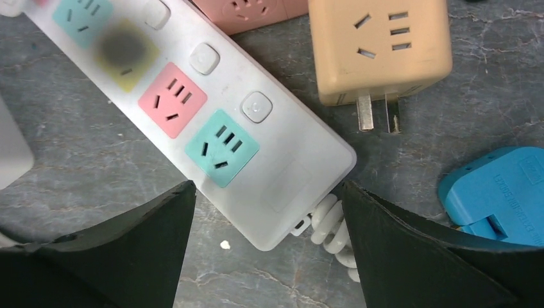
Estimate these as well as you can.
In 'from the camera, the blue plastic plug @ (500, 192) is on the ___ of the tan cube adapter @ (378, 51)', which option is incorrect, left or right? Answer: Left.
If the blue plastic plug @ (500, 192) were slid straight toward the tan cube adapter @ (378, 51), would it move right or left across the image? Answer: Left.
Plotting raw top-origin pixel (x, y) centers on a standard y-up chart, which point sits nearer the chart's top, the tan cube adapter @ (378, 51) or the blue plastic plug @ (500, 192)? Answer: The blue plastic plug.
